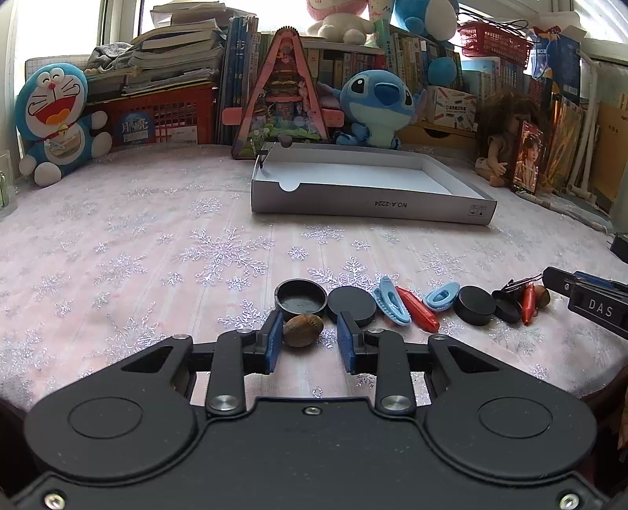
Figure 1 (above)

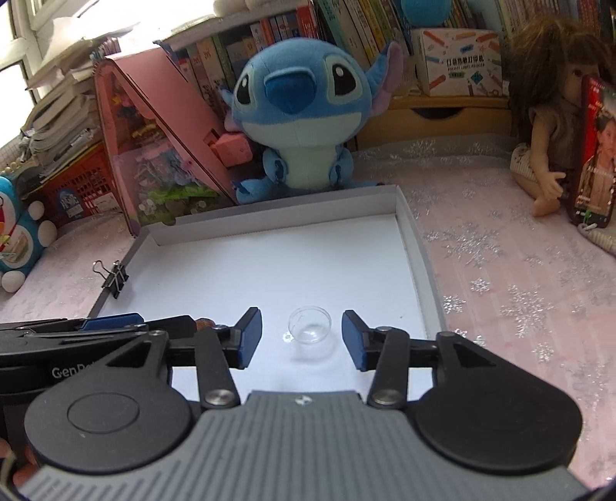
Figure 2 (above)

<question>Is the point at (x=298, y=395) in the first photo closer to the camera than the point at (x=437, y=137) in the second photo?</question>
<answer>yes</answer>
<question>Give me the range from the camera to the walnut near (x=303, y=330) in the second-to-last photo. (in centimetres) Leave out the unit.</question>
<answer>15.4</answer>
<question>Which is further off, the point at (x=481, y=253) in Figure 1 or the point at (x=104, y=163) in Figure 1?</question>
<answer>point at (x=104, y=163) in Figure 1</answer>
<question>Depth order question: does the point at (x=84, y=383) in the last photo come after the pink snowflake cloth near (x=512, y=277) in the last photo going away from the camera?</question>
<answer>no</answer>
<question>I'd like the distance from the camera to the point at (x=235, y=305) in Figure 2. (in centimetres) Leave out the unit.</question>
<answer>23.7</answer>
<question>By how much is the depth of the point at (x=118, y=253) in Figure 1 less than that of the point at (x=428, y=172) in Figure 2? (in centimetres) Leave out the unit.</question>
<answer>10.1</answer>
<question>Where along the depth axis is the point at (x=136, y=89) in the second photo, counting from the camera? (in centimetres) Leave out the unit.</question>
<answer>22.6</answer>
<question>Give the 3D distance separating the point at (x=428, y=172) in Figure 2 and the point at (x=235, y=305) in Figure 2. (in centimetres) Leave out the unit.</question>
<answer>26.6</answer>
